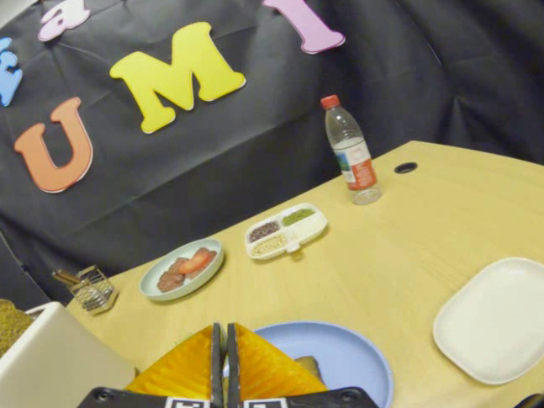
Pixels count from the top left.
I want to know how far the small divided tray at (284, 230) is from the camera. Measure in cm. Roughly is fine.
53
How far away from the viewer does the green dish at (182, 270) sit in cm? Roughly is fine.
52
8 cm — is the white toaster at (48, 373) closer than that to the camera?
No
If I'm looking through this camera, how far away is the blue plate at (341, 357) in cm? Roughly is fine.
20
Out of the table at (404, 251) and the point at (153, 46), which is closer in?
table at (404, 251)
